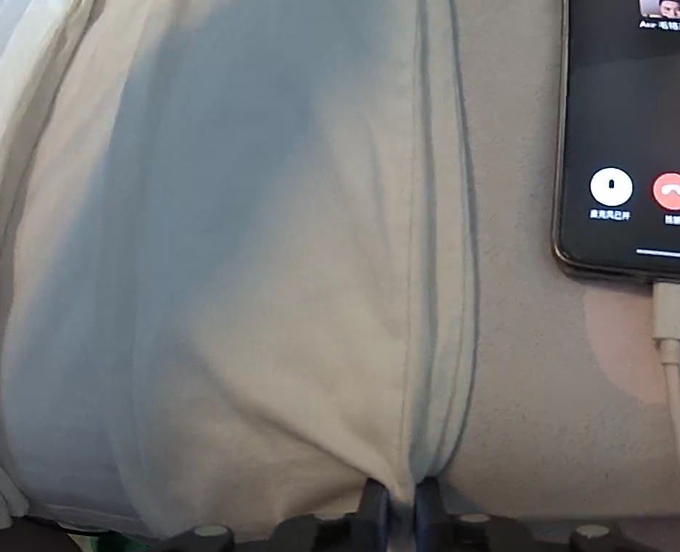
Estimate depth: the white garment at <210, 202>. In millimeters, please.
211
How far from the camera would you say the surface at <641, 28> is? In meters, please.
0.150
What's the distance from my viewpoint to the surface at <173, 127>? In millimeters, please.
239
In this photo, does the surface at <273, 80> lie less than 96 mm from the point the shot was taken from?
Nope
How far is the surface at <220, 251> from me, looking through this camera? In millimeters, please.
199
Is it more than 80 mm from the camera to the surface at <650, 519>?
Yep
